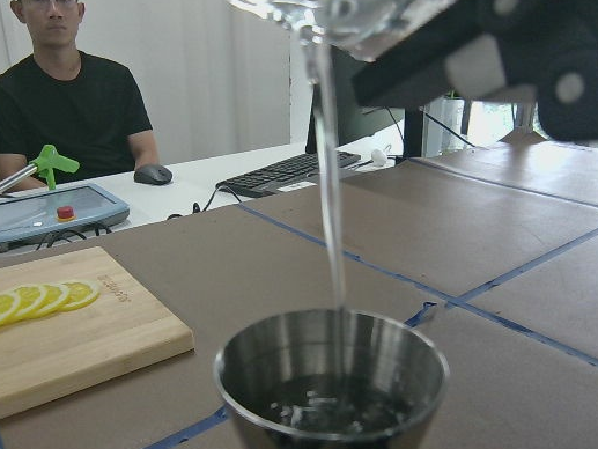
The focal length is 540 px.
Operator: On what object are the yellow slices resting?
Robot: On the wooden board
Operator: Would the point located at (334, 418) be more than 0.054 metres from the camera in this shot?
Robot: yes
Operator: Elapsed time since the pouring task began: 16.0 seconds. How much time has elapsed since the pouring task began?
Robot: 16.0 seconds
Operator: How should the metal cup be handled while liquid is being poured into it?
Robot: Keep it upright and steady
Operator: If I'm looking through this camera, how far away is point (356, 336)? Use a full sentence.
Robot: The estimated depth of point (356, 336) from the camera is 0.133 metres.
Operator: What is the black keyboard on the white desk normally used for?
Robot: Typing on a computer
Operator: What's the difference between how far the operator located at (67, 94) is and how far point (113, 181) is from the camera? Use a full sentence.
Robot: From the camera, the operator located at (67, 94) is more distant than point (113, 181) by 0.296 metres.
